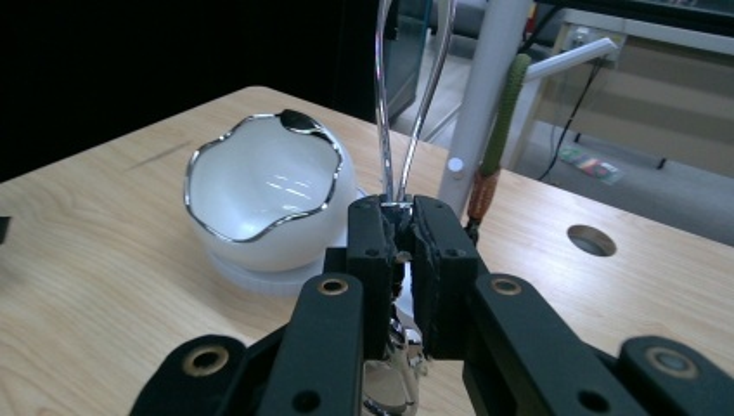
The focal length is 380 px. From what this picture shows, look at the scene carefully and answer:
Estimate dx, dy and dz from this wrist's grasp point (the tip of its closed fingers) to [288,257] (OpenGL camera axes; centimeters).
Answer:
(-6.4, -2.9, -15.6)

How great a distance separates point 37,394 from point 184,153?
29.0cm

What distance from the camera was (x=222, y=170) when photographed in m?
0.33

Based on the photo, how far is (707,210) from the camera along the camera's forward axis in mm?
1666

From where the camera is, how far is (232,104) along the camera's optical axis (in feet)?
1.88

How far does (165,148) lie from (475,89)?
15.95 inches

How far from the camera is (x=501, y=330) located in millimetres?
61

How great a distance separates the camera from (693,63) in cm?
113.8

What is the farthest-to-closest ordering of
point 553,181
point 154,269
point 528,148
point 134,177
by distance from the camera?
point 528,148 > point 553,181 > point 134,177 > point 154,269

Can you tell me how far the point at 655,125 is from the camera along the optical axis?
1264mm

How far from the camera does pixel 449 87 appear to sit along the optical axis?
2542mm

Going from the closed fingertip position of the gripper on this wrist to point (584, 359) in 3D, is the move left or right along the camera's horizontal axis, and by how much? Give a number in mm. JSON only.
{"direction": "right", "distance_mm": 23}

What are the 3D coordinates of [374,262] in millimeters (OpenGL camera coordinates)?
(2, -11, -77)

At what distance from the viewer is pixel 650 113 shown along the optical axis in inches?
49.24

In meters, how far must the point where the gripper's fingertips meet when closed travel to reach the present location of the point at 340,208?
0.17

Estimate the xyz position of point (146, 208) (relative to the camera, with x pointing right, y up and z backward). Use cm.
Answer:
(-22.0, -0.1, -37.4)

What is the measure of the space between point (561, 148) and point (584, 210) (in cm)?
177.3

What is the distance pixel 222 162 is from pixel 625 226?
1.431 feet

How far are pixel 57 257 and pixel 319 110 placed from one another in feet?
1.25

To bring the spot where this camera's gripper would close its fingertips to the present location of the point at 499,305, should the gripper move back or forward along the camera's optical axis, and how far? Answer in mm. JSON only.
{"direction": "back", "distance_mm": 47}

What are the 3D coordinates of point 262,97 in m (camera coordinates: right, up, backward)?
(-0.166, 0.175, -0.601)

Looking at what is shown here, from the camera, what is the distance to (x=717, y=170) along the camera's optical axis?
126.9 centimetres

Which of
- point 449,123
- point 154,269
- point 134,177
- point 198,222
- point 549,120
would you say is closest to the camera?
point 198,222

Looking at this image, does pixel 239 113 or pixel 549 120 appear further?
pixel 549 120

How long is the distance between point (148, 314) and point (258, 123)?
17.3 centimetres

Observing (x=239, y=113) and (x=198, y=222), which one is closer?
(x=198, y=222)

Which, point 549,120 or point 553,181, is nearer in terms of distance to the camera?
point 549,120
